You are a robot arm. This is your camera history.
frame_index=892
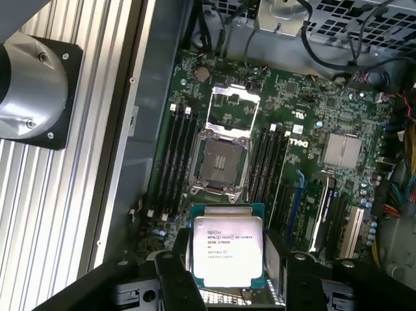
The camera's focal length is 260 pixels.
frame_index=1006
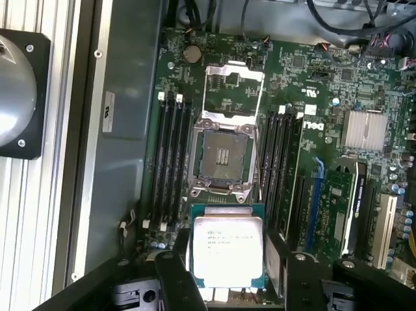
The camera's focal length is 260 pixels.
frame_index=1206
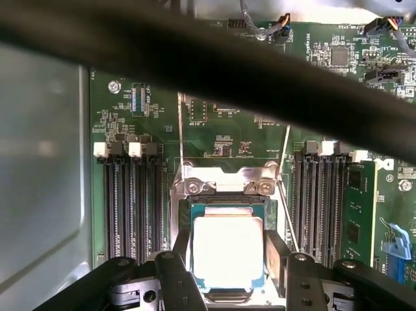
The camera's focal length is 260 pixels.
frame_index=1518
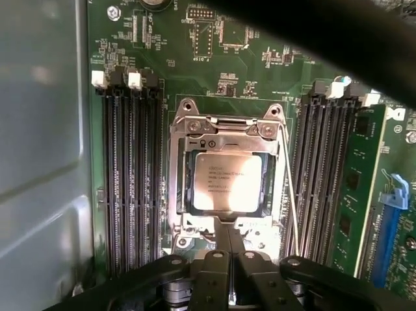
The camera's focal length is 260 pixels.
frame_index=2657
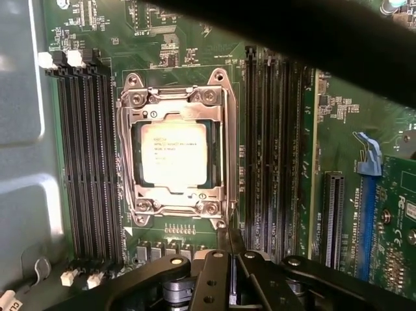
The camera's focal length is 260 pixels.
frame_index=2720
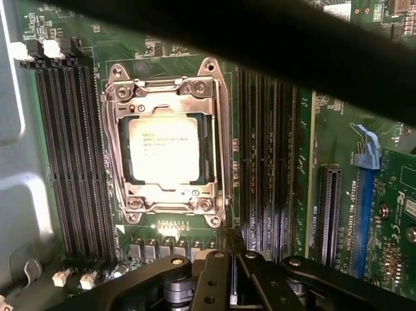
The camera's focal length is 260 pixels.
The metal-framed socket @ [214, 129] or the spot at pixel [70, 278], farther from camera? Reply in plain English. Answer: The spot at pixel [70, 278] is deeper.
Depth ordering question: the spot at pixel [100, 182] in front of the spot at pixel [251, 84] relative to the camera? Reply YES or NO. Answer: NO.
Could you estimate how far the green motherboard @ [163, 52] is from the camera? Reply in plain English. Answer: I'd estimate 147 millimeters.
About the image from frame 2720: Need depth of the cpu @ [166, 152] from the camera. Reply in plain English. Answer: Maybe 151 millimeters.
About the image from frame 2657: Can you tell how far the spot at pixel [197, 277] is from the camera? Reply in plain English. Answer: Looks like 103 millimeters.
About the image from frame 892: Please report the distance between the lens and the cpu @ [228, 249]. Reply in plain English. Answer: Close to 155 millimeters.
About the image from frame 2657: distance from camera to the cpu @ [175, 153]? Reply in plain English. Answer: Its depth is about 159 millimeters.
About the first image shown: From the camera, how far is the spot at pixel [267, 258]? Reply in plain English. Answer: The spot at pixel [267, 258] sits about 148 millimeters away.
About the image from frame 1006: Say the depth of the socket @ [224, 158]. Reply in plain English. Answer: Estimated at 301 millimeters.
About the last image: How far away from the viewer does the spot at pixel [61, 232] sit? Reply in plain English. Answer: The camera is 182 millimeters from the spot at pixel [61, 232].
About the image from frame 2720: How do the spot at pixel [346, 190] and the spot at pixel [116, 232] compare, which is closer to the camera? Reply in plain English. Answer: I'd say the spot at pixel [346, 190].
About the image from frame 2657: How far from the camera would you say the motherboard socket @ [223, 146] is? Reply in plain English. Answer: Estimated at 156 millimeters.
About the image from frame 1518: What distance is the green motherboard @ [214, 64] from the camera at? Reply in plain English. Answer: Roughly 157 millimeters.
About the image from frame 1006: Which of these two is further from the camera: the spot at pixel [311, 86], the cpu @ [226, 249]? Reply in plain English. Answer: The spot at pixel [311, 86].
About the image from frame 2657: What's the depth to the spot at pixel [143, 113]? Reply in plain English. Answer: Close to 160 millimeters.
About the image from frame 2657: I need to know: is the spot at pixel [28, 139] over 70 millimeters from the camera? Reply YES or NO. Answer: YES.
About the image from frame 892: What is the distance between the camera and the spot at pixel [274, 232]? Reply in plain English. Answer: I'd say 148 millimeters.
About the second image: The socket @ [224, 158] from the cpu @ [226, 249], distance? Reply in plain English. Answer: Approximately 158 millimeters.
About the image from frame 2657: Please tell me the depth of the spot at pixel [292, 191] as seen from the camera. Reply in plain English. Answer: I'd say 154 millimeters.
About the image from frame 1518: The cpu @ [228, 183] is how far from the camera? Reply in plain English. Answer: 164 millimeters.
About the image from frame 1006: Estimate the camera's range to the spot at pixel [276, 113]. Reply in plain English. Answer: Its depth is about 291 millimeters.
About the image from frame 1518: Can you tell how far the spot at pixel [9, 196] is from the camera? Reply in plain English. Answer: It's 103 millimeters away.
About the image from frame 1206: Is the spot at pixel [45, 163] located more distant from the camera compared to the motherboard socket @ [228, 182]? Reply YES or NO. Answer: NO.
